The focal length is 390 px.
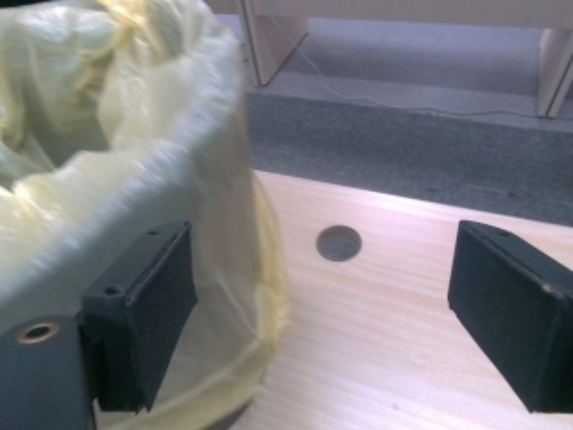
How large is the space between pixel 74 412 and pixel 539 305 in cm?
7.5

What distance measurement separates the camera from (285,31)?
6.207ft

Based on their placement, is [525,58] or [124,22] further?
[525,58]

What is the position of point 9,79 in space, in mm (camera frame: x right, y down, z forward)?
(-176, -86, 246)

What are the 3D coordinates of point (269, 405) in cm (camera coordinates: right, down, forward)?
(-1.4, 16.2, 33.0)

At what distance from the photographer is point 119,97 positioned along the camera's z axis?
0.232 metres

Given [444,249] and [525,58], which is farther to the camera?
[525,58]

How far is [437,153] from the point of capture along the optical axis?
140.0 cm

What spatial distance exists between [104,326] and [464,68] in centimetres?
196.3

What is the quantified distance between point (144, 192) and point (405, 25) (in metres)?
2.266

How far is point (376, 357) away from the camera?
1.126ft

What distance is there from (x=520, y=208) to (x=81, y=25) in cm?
128.6

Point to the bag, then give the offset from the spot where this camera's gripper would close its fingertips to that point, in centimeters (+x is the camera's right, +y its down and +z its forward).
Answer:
[42, 180], offset (-13.4, -2.5, 8.6)

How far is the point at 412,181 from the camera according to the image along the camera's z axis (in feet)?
4.352

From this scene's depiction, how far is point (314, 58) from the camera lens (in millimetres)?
1949

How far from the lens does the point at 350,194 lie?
0.472 m

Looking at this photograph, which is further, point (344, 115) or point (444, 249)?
point (344, 115)

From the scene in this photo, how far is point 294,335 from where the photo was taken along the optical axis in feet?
1.203
